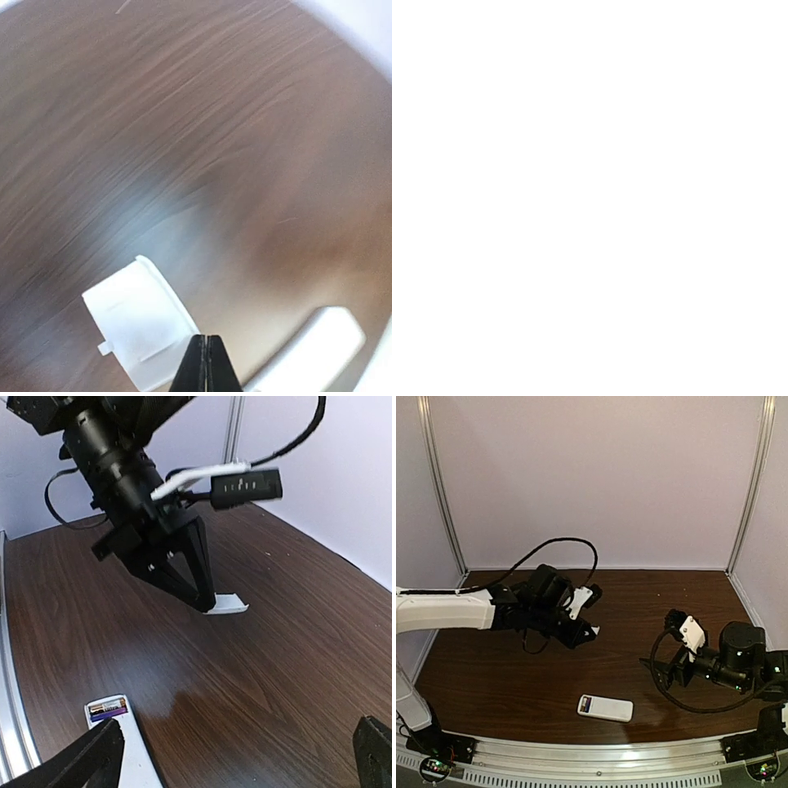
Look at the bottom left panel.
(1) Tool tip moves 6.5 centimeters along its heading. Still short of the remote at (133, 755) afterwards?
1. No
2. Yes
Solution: 2
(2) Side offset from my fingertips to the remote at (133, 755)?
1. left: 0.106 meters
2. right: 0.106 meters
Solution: 1
